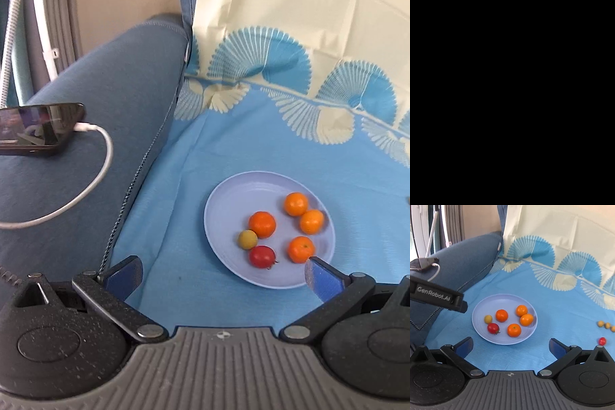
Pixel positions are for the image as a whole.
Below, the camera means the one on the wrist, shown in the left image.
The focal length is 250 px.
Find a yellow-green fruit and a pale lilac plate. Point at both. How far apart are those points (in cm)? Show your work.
Yellow-green fruit: at (247, 239), depth ≈ 32.1 cm
Pale lilac plate: at (222, 205), depth ≈ 36.0 cm
Difference in the image plane ≈ 5.4 cm
Depth difference = 36.0 - 32.1 = 3.9 cm
Total distance = √(difference in the image plane² + depth difference²) = √(5.4² + 3.9²) = 6.7 cm
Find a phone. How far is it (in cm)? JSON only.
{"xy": [28, 130], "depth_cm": 19.0}
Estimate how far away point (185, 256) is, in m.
0.312
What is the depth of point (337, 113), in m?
0.553
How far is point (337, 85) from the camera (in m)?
0.553
